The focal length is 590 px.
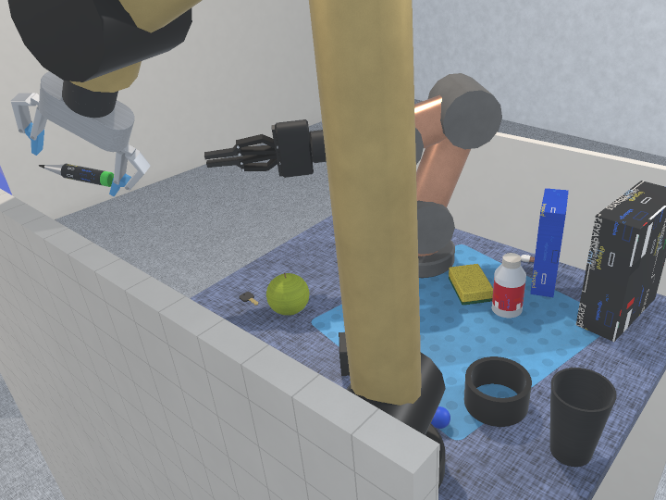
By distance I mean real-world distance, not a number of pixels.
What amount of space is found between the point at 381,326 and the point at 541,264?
0.53 m

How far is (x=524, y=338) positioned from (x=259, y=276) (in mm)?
525

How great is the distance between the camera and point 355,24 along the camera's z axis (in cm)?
44.9

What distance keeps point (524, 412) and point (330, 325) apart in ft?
1.19

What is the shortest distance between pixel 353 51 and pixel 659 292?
3.539ft

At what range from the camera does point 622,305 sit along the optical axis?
2.945 feet

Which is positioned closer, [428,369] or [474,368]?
[428,369]

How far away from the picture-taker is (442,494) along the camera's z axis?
727 millimetres

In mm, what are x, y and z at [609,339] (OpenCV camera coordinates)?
(449, 145, 941)

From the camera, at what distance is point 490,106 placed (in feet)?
3.21

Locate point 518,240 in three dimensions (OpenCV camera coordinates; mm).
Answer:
(460, -24, 1442)

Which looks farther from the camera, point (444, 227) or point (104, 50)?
point (444, 227)

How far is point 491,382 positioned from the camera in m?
0.88

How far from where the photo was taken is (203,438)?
0.41 metres

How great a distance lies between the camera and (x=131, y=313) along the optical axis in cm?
39.2

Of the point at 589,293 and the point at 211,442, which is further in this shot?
the point at 589,293

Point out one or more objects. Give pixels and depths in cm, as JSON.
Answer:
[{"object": "marker", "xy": [81, 173], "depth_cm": 74.8}, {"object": "box", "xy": [548, 242], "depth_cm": 99.6}]

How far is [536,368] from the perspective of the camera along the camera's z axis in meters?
0.90
